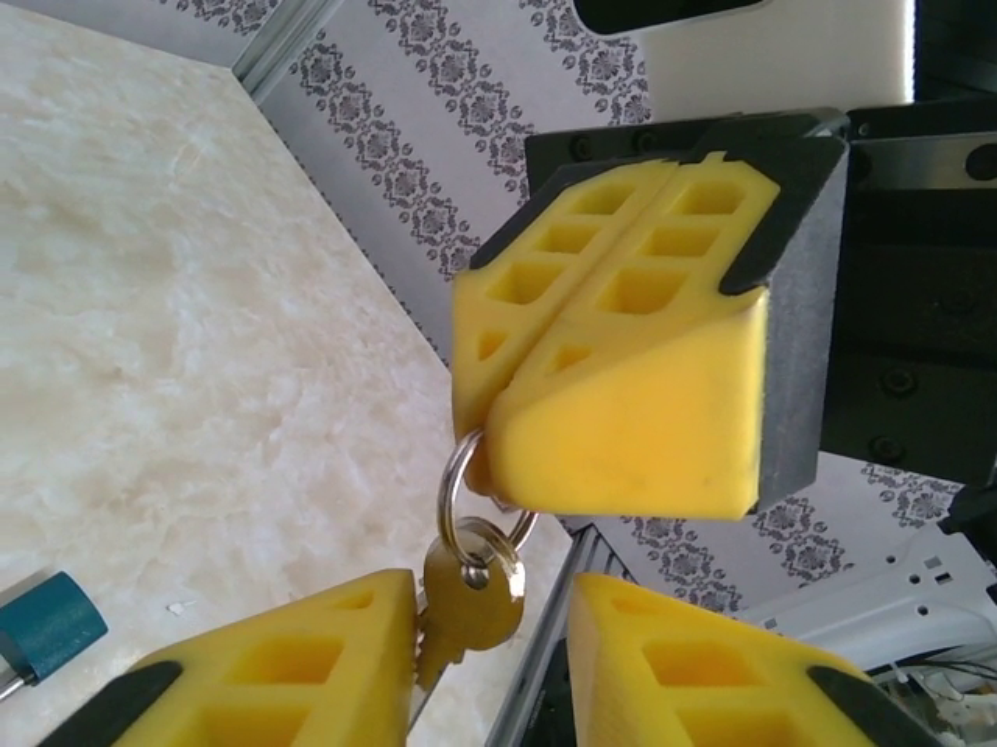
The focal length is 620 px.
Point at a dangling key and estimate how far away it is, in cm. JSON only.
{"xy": [472, 613], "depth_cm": 8.5}
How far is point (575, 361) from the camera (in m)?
0.082
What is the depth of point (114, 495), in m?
0.343
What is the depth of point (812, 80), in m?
0.118
